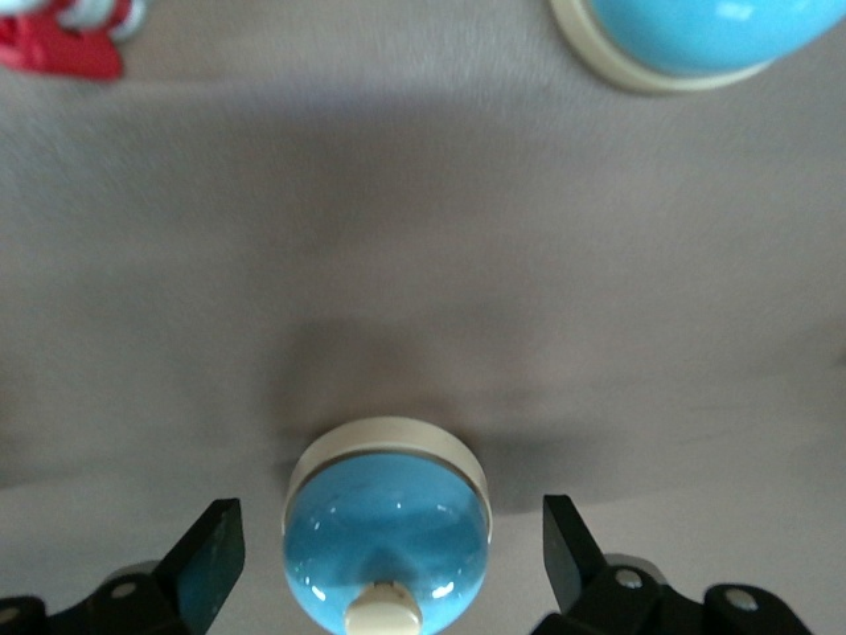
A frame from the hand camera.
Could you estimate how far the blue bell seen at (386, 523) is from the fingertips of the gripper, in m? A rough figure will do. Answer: ~0.04 metres
